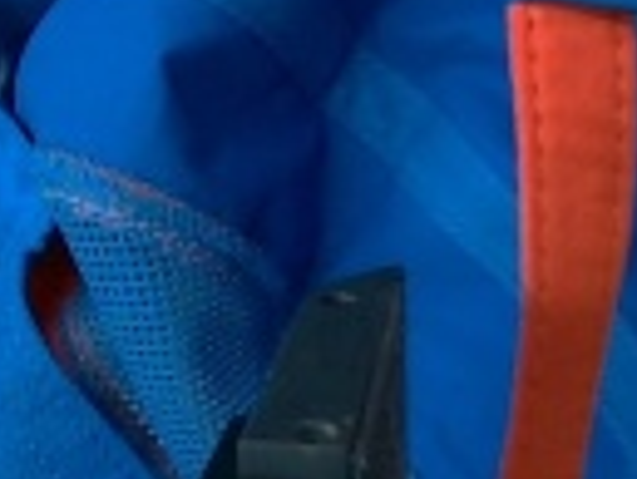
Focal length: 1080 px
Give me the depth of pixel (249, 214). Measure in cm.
The camera is separated from pixel (249, 214) by 17.8 cm.
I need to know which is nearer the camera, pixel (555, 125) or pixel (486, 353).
Between pixel (555, 125) and pixel (486, 353), the one closer to the camera is pixel (555, 125).
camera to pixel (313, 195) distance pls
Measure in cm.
Pixel (313, 195) is at a depth of 18.9 cm.
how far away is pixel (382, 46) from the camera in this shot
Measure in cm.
The z-distance from the camera to pixel (382, 46) is 18.8 cm.
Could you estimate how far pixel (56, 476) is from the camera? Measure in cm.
The image puts pixel (56, 476) at a depth of 17.9 cm.
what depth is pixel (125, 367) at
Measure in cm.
The camera is separated from pixel (125, 367) by 17.6 cm.
